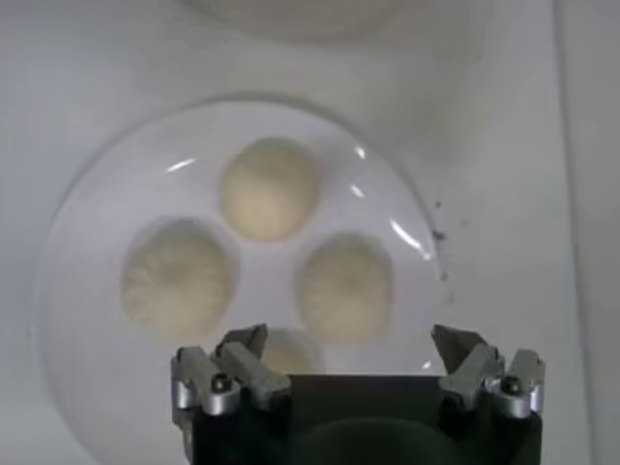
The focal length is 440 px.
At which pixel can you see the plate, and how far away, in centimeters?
(72,222), 33.2 centimeters

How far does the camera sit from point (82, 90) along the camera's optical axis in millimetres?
365

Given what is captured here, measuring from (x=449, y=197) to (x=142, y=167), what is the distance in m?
0.265

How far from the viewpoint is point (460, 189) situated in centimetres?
40.1

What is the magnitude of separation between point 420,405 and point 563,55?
44.0 centimetres

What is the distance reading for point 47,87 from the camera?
361 mm

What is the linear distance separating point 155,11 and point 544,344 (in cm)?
45.8

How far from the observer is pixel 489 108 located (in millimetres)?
417

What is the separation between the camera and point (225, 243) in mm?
360

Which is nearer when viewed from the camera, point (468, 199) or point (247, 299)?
point (247, 299)

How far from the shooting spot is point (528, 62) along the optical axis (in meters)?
0.431

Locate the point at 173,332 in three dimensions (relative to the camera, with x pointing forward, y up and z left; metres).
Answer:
(0.344, -0.077, 0.106)

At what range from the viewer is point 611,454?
0.386m

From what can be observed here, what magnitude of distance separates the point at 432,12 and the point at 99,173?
0.338 metres

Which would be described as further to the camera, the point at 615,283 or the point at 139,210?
the point at 615,283

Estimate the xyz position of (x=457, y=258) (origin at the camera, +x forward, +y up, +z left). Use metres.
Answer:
(0.391, -0.024, -0.134)

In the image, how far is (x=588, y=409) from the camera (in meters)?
0.390
